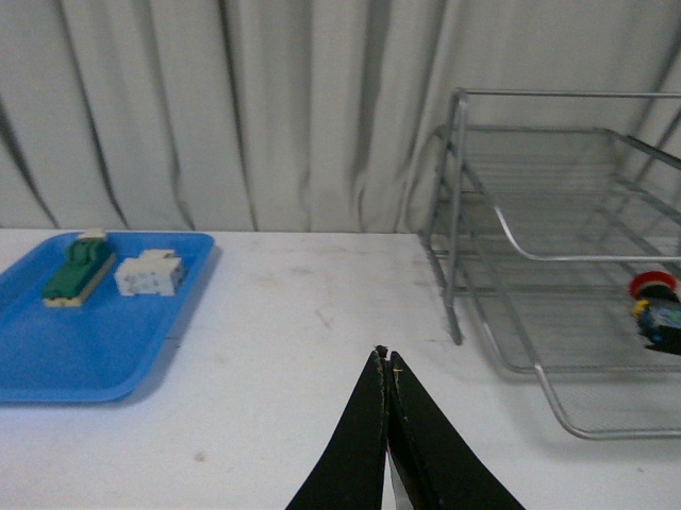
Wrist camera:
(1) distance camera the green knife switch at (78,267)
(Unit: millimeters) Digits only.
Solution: 581
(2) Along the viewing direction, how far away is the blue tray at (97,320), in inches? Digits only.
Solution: 20.8
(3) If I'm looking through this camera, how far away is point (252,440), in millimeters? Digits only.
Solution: 389
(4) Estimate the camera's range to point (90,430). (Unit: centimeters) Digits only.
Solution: 39.4
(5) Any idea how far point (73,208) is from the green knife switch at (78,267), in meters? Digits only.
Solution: 0.162
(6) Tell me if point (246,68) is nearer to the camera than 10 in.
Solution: no
